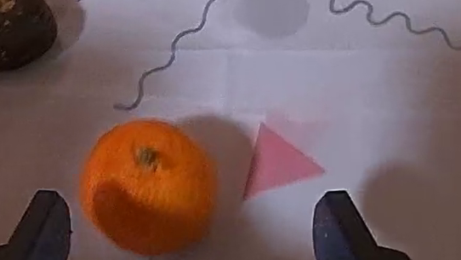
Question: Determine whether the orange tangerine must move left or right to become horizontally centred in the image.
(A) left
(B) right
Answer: B

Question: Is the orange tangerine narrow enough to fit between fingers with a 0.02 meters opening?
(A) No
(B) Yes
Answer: A

